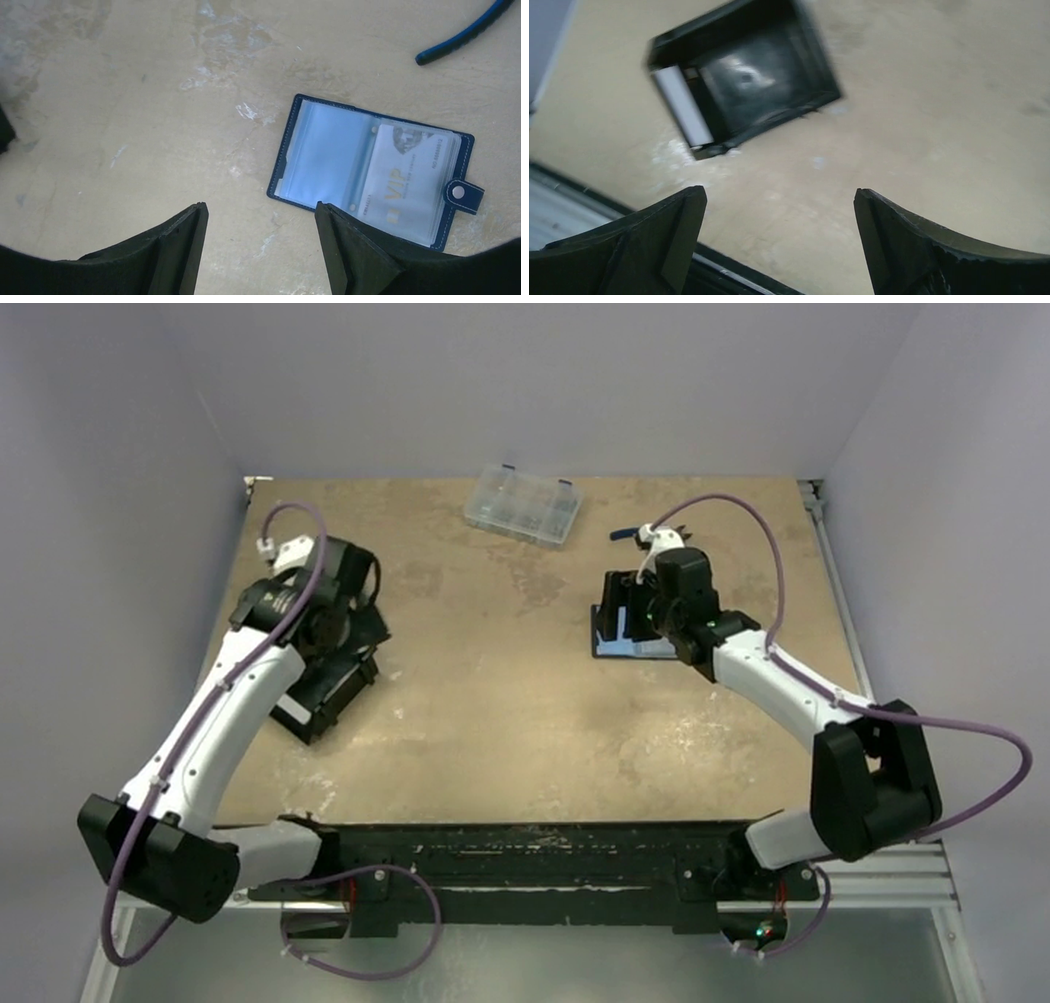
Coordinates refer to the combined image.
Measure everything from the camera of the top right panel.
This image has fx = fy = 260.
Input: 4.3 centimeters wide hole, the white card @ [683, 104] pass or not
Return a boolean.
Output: true
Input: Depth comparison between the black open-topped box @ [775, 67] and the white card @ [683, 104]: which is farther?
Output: the black open-topped box
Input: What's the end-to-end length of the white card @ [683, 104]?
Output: about 8.5 centimeters
